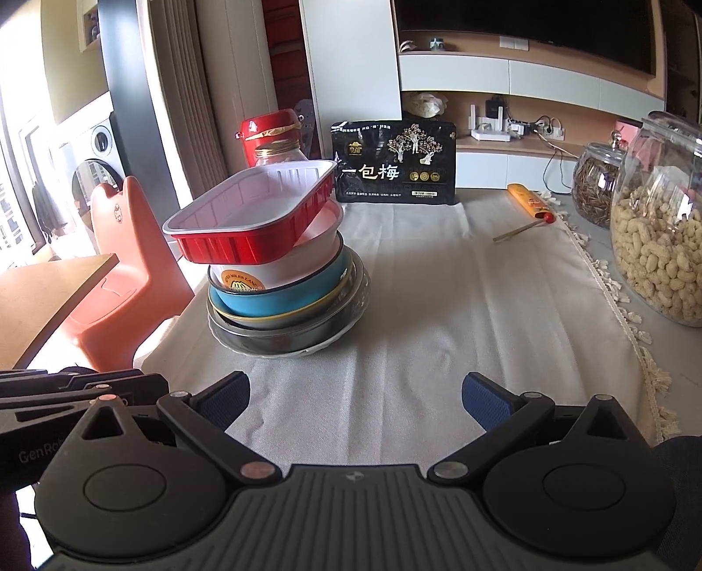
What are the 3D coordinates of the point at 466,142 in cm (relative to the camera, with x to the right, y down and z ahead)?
(63.5, -87.4, 163.8)

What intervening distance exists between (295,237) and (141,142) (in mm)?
1612

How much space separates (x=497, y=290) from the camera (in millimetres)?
386

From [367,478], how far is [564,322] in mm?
365

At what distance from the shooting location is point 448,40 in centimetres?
130.4

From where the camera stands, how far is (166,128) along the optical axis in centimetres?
111.0

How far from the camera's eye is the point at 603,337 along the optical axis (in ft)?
0.970

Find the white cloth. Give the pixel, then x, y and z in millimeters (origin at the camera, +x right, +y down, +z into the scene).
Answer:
(439, 307), at (99, 13, 376)

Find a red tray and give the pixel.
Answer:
(246, 219)

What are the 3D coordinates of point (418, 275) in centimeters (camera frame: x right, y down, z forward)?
(8.5, -2.8, 43.1)

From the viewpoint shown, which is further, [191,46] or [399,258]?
[191,46]

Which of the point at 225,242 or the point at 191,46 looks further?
the point at 191,46

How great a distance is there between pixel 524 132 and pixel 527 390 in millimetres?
2014

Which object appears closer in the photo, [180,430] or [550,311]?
[180,430]

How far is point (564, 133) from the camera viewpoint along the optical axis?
5.319ft

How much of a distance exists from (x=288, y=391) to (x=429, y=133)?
50.0 cm

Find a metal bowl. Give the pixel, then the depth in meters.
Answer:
[290, 338], 0.290 meters

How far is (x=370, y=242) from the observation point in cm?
51.2

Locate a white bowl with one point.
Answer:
[281,267]

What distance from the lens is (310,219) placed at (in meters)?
0.266

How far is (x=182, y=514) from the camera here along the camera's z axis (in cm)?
4.0

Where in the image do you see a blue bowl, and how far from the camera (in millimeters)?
[281, 298], 276 millimeters
